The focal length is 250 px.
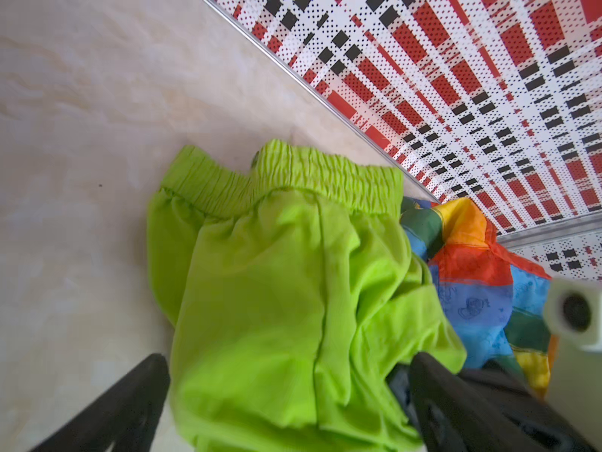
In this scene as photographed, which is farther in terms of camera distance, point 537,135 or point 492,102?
point 537,135

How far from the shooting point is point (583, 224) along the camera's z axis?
69.9 cm

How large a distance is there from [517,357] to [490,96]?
40.7cm

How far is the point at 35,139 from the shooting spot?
0.177 m

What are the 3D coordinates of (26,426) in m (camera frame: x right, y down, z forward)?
(-0.160, 0.109, 0.138)

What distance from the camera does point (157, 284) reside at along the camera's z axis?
0.187m

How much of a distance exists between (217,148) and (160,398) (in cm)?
24.0

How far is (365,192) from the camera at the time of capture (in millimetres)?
206

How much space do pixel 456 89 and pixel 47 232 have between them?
0.599 meters

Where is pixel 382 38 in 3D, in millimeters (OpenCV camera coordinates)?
(129, -281, 410)

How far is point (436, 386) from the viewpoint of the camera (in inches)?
3.12

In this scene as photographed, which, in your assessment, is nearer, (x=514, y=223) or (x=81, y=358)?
(x=81, y=358)

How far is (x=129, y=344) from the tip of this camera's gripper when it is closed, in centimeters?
15.1

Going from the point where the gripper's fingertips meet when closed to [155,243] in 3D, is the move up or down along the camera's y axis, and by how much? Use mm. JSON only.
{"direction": "up", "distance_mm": 37}

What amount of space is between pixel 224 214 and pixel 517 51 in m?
0.510

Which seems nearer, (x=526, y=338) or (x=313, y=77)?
(x=526, y=338)

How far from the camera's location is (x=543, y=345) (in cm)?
35.8

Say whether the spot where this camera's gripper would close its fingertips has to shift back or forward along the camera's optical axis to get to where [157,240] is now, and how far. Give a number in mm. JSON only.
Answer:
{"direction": "forward", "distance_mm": 99}

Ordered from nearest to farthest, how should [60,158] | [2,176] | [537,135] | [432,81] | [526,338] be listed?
1. [2,176]
2. [60,158]
3. [526,338]
4. [432,81]
5. [537,135]

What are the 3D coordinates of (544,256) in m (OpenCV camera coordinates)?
(0.678, 0.080, 0.744)

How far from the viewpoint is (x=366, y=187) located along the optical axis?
0.209 m

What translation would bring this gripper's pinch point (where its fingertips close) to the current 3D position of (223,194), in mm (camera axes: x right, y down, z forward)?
(-61, -76, 120)

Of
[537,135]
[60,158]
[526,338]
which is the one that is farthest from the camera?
[537,135]

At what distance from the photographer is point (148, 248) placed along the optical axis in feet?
0.624

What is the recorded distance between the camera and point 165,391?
3.85 inches

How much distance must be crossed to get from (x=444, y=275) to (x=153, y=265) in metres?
0.366

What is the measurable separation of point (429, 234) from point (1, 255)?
18.30 inches
